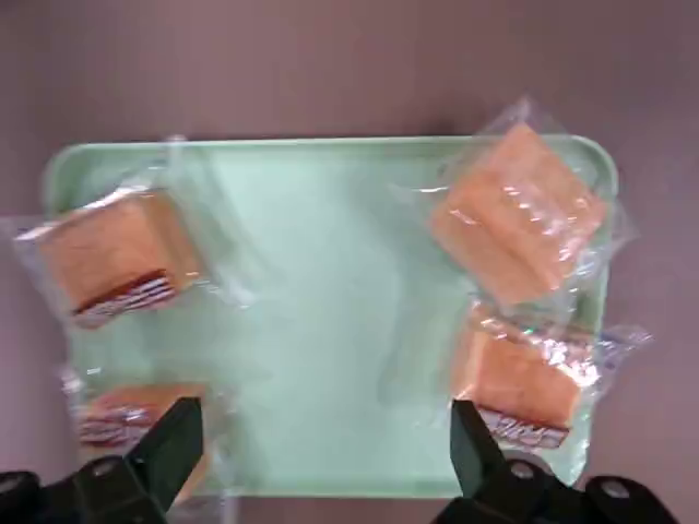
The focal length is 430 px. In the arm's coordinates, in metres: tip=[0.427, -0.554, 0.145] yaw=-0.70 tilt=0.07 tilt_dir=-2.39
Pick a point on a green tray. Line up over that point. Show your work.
Green tray: at (360, 286)
Spot straight below the gripper: (344, 300)
Error right in the picture ~ 0.011 m
Error up in the picture ~ 0.010 m
Picture right, in the arm's axes = (cos(yaw), sin(yaw)) = (cos(-0.70), sin(-0.70)) = (0.765, -0.644)
Picture up, in the arm's axes = (-sin(yaw), cos(yaw)) = (0.644, 0.765)
Move = error right * picture right + error up * picture up = 0.011 * (0.765, -0.644) + 0.010 * (0.644, 0.765) = (0.015, 0.001) m
Target = tip + move = (0.427, -0.554) + (0.015, 0.001) = (0.442, -0.553) m
Length of the move = sqrt(0.015**2 + 0.001**2) = 0.015 m
Lined up already (within 0.02 m)? 0.015 < 0.02, so yes
